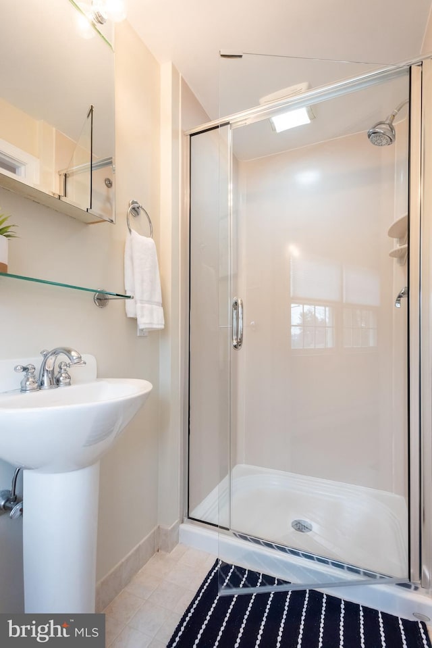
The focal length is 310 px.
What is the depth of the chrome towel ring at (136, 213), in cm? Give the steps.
Edge pixels: (130, 200), (152, 238)
Physical size ≈ 19.5 cm
Apparent size = √((152 - 130)² + (238 - 200)²) = 44 px
Distance from the camera = focal length × physical size / apparent size = 310 × 19.5 / 44 = 137.4 cm
